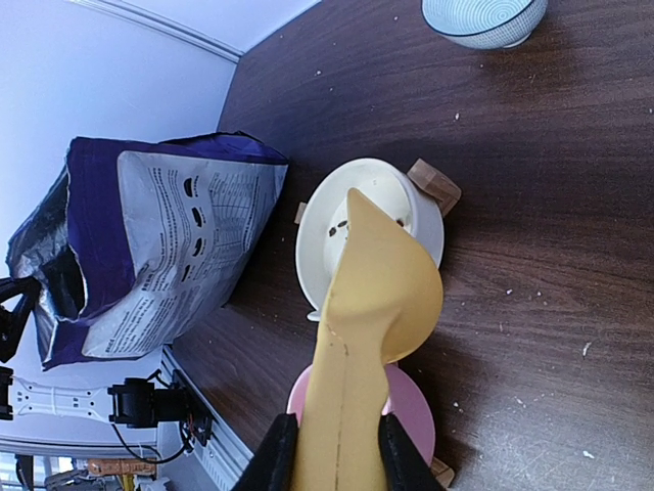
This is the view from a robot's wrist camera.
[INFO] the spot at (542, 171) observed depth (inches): 8.2
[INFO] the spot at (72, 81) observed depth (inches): 21.0
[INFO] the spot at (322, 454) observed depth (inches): 2.7
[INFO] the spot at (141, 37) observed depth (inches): 24.4
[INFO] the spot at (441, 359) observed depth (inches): 9.5
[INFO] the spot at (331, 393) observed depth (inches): 3.4
